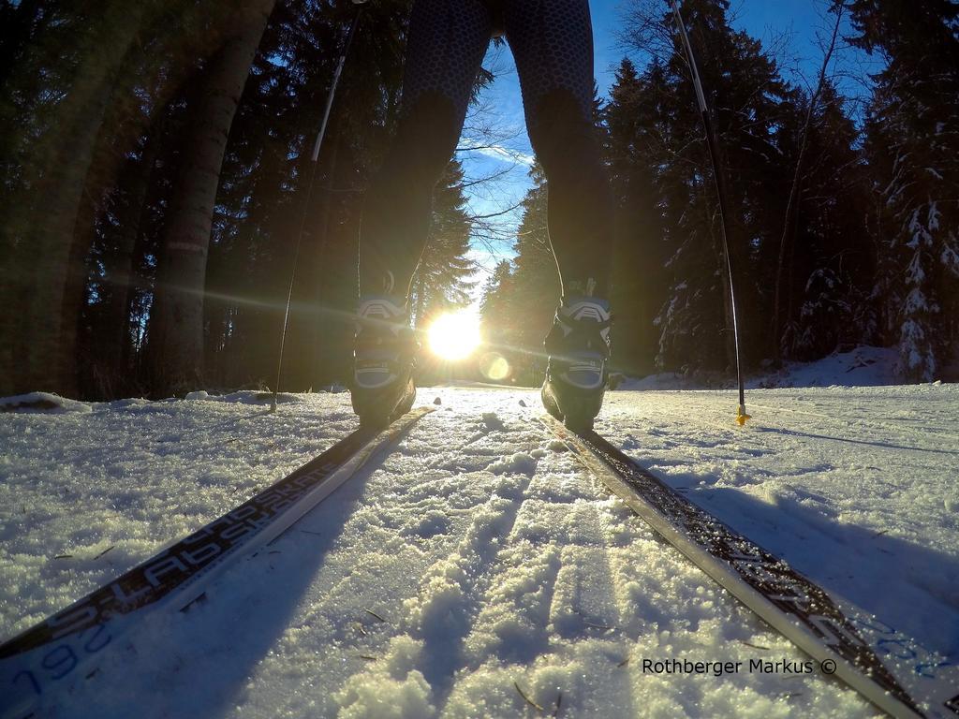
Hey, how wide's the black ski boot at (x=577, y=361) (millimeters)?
93 millimeters
